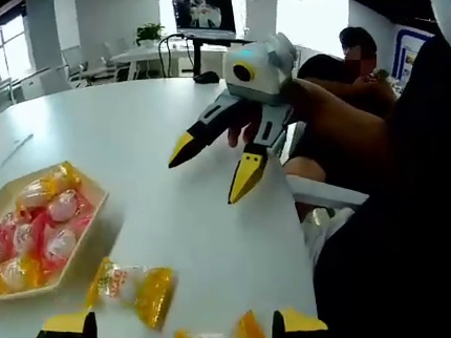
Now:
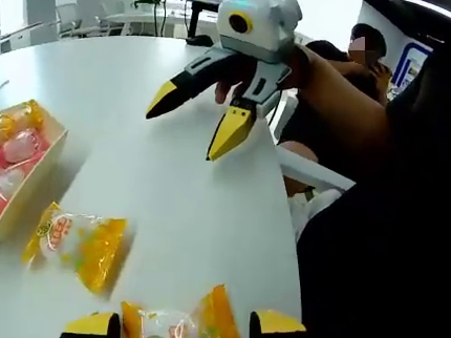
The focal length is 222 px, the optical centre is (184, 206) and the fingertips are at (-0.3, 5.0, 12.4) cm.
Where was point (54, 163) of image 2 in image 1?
[97, 221]
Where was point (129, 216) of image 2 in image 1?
[170, 264]
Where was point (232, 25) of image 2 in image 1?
[236, 74]
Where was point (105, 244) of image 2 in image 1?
[155, 289]
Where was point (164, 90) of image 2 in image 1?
[182, 141]
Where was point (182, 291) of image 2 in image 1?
[220, 318]
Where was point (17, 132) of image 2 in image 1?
[59, 194]
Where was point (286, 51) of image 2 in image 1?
[287, 90]
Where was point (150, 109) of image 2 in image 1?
[172, 159]
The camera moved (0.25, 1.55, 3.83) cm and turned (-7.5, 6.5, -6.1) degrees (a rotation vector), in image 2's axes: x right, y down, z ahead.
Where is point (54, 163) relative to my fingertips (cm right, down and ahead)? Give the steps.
Match in image 1: (97, 221)
Lens distortion: too large to triangulate
Estimated depth ≈ 17.6 cm
Right of the camera ≈ -12.0 cm
Down from the camera ≈ -4.0 cm
From the fingertips = (right, down, depth) - fingertips = (-12.0, -4.0, 17.6) - (-0.3, 5.0, 12.4) = (-11.7, -9.0, 5.2) cm
Between the fingers? no
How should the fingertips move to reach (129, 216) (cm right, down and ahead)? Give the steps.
Match in image 1: (170, 264)
Lens distortion: too large to triangulate
Estimated depth ≈ 16.5 cm
Right of the camera = (x - centre x) * depth / focal length = (129 - 184) * 16.5 / 222 = -4.1 cm
Down from the camera = (y - centre y) * depth / focal length = (216 - 206) * 16.5 / 222 = 0.7 cm
From the fingertips = (right, down, depth) - fingertips = (-4.1, 0.7, 16.5) - (-0.3, 5.0, 12.4) = (-3.8, -4.3, 4.1) cm
Between the fingers? no
